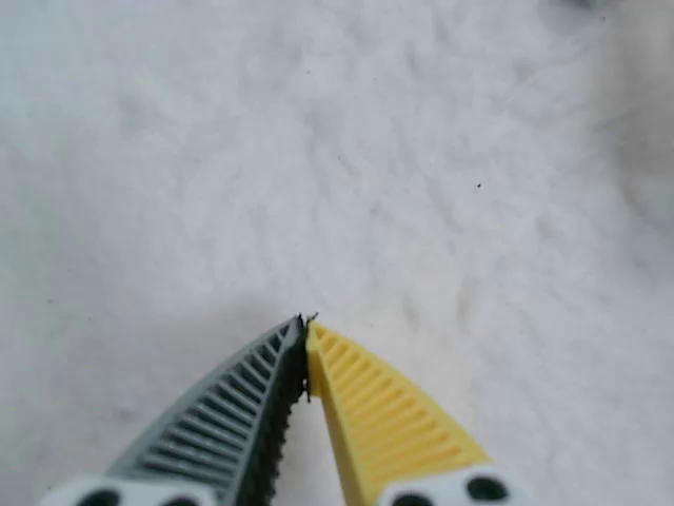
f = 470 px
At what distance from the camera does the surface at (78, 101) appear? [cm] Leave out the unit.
17.5
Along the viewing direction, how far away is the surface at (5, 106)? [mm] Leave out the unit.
177
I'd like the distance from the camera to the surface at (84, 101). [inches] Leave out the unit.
6.9
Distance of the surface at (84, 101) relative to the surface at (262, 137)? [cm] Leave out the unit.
6.9
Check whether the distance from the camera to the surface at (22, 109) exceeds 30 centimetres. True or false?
False
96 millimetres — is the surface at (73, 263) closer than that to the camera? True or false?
False
